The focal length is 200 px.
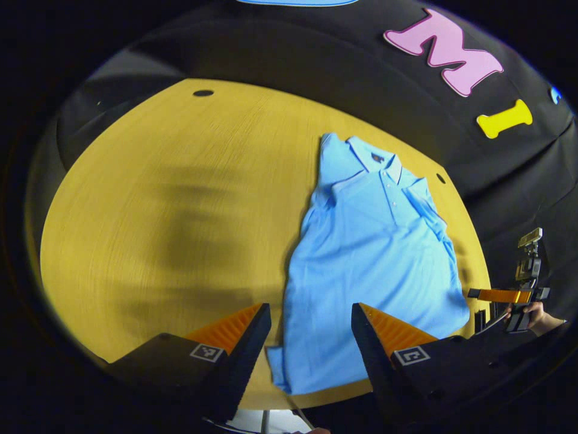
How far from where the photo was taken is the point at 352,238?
0.256 metres

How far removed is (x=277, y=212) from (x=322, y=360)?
0.699ft

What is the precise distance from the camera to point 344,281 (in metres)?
0.215

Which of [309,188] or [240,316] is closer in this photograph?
[240,316]

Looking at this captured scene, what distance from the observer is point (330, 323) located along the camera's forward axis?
182 mm

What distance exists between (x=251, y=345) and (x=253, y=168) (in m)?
0.255

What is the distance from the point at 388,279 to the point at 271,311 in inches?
6.68

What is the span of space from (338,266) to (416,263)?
167 mm

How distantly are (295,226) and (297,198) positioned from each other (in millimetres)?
52

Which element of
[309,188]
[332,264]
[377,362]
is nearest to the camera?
[377,362]

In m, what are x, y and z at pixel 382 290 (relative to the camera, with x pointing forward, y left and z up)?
(0.223, -0.124, -0.114)

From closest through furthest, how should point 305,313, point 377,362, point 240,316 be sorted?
point 377,362, point 240,316, point 305,313

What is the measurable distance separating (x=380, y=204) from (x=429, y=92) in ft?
1.427

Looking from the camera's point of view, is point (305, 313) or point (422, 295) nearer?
point (305, 313)

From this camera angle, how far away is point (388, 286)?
0.229 m

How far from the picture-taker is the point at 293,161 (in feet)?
1.036

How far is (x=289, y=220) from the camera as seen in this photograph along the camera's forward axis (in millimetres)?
249

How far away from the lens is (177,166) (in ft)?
0.774

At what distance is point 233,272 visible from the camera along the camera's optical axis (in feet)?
0.625

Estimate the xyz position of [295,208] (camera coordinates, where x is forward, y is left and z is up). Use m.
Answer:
(0.263, -0.009, 0.014)

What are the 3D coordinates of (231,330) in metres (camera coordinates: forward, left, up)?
(0.095, 0.038, -0.077)

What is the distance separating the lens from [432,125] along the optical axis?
1.435 ft

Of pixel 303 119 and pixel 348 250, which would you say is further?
pixel 303 119
